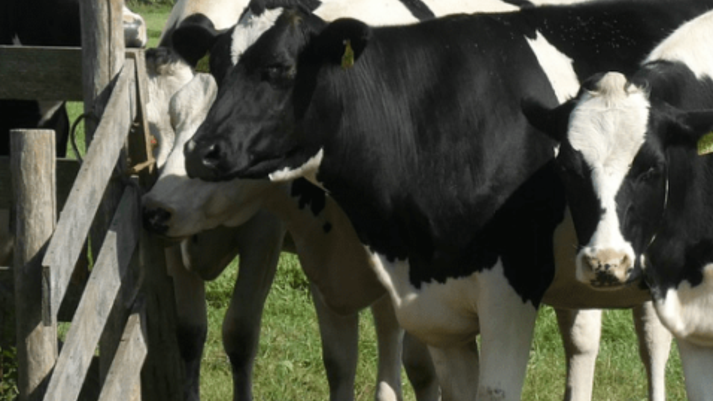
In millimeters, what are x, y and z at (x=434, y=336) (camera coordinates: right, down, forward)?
(346, 599, 6253)

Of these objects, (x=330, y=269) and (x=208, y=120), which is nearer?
(x=208, y=120)

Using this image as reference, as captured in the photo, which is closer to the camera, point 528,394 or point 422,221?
point 422,221

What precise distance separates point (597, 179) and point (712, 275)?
2.42 ft

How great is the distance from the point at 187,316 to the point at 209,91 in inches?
62.9

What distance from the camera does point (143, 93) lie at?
594 cm

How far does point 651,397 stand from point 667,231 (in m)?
1.95

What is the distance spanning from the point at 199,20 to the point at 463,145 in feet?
6.38

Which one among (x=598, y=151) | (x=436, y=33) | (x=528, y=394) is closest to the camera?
(x=598, y=151)

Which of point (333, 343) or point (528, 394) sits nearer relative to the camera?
point (333, 343)

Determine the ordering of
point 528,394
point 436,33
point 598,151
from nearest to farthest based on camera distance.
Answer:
1. point 598,151
2. point 436,33
3. point 528,394

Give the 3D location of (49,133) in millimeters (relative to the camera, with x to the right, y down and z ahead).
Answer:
(-1055, -234, 4995)

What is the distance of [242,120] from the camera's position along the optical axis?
234 inches

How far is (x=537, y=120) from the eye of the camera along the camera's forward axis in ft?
18.3

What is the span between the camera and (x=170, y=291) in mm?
6304

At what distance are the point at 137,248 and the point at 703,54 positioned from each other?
8.31 ft

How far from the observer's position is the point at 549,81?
627cm

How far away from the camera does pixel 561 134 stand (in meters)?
5.53

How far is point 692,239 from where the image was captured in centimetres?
560

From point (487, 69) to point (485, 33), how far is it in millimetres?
222

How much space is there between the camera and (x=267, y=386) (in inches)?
351

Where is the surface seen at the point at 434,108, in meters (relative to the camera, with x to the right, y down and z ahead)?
(0.34, -0.40, 6.16)

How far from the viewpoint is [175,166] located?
6113 mm
